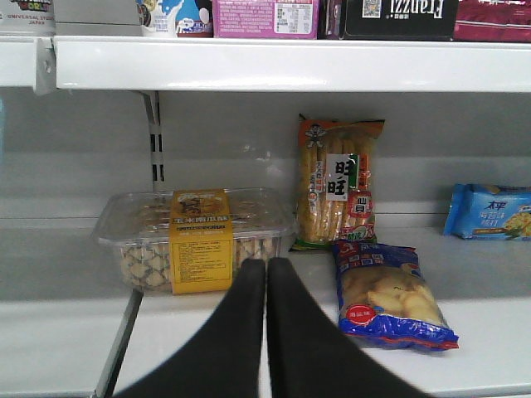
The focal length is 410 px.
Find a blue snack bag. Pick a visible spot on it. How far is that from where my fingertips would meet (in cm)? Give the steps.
Where the fingertips would meet: pixel (265, 289), depth ≈ 12.0 cm
Blue snack bag: pixel (485, 211), depth ≈ 64.7 cm
Ahead = object depth - fingertip depth = 64.7 - 12.0 = 52.7 cm
Right of the fingertips ≈ 34.3 cm
Down from the fingertips ≈ 0.9 cm
Straight-line distance = √(ahead² + right² + down²) = √(52.7² + 34.3² + 0.9²) = 62.9 cm
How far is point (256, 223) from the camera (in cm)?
50.8
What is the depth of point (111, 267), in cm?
57.6
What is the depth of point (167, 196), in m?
0.582
